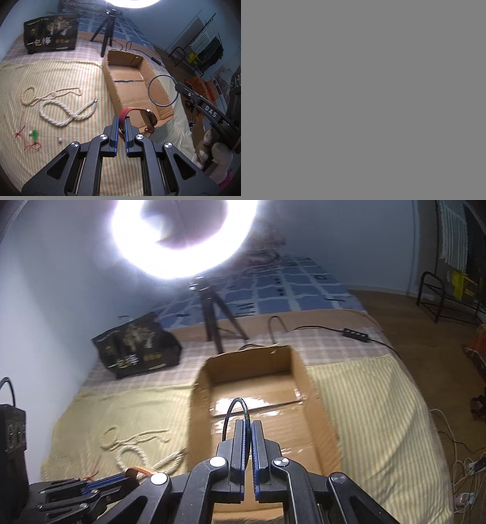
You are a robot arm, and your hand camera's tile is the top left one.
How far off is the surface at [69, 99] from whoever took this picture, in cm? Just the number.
21.3
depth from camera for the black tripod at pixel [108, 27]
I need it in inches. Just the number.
11.2
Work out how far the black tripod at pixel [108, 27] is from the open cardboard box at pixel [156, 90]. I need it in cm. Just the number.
29.9
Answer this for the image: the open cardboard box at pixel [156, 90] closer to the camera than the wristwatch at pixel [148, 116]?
No
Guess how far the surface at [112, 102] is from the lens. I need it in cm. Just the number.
24.9
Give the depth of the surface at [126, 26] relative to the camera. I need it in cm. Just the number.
76.9
